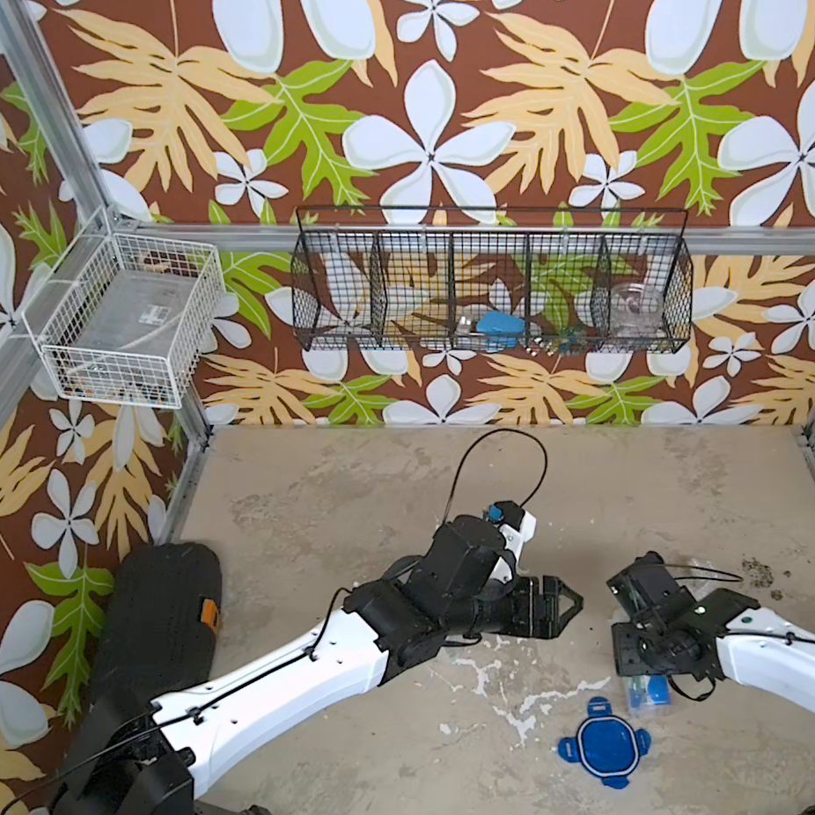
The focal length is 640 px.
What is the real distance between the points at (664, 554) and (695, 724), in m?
0.28
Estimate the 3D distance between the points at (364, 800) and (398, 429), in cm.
67.6
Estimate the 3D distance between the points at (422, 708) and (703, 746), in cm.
38.6
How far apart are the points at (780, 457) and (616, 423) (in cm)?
30.9
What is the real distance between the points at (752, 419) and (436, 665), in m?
0.79
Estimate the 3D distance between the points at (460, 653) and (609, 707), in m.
0.22
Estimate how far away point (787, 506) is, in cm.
113.7
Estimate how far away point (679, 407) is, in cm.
124.0
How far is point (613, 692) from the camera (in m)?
0.91
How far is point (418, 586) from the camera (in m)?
0.62
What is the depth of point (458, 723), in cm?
88.6
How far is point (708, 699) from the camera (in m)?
0.70
